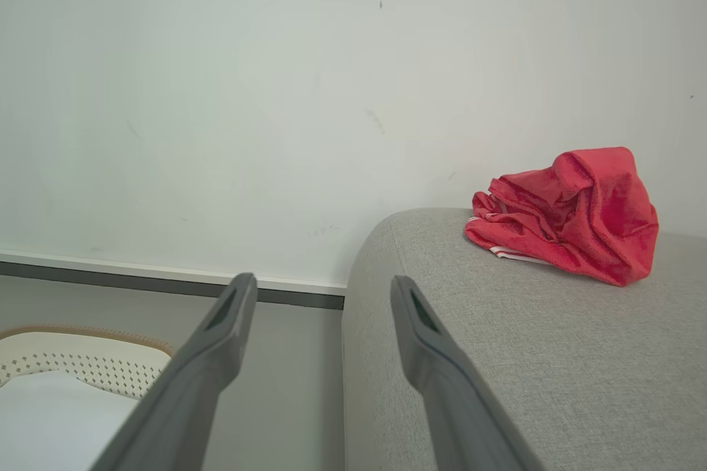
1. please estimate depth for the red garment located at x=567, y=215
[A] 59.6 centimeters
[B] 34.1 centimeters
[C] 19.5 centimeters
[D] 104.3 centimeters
[B] 34.1 centimeters
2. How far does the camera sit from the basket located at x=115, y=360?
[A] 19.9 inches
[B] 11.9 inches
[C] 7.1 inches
[A] 19.9 inches
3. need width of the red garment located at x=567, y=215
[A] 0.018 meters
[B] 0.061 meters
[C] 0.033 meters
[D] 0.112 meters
[D] 0.112 meters
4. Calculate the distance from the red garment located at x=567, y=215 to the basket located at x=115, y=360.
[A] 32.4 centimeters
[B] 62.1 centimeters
[B] 62.1 centimeters
